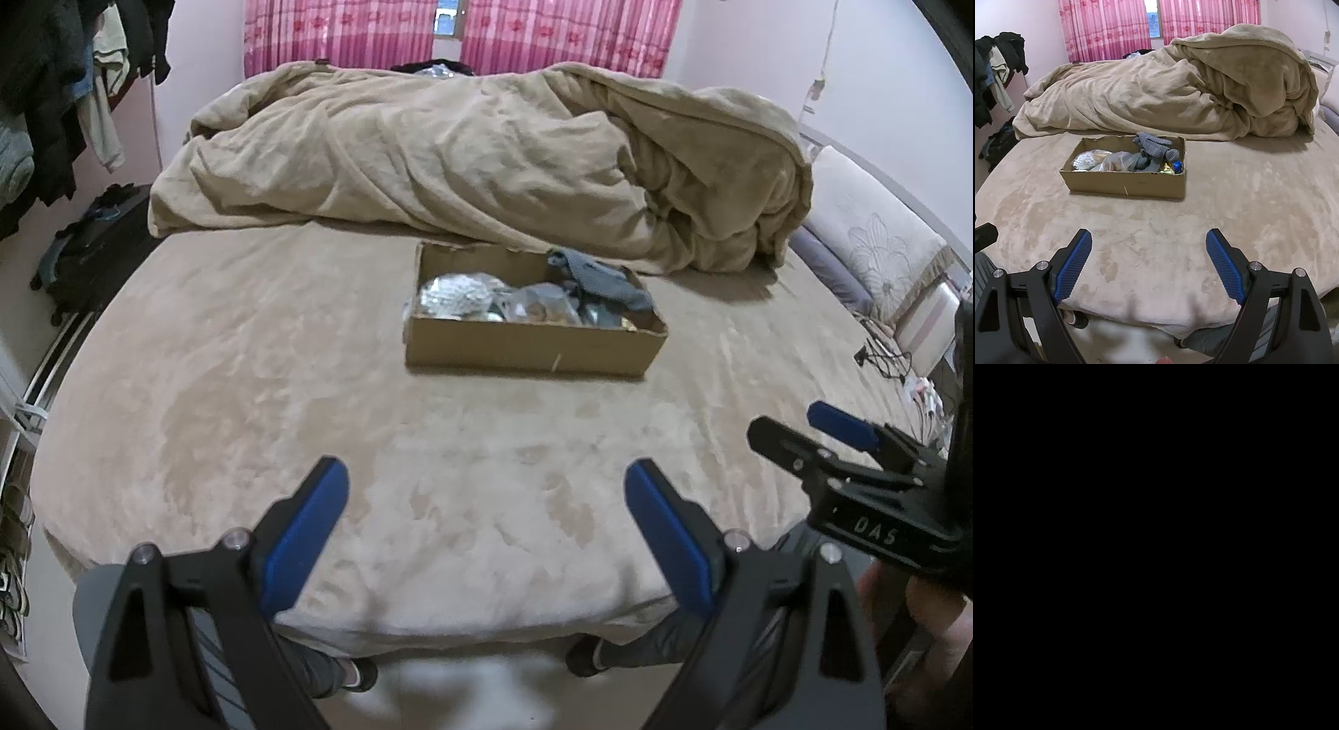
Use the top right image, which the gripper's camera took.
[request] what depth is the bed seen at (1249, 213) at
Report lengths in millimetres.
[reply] 299mm
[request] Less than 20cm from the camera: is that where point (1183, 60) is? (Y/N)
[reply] N
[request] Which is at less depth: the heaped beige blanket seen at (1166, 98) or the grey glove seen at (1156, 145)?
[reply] the grey glove
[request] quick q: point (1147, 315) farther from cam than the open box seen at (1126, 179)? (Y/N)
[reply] N
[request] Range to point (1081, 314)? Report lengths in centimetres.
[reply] 50.0cm
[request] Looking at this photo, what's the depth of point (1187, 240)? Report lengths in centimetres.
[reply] 27.5cm
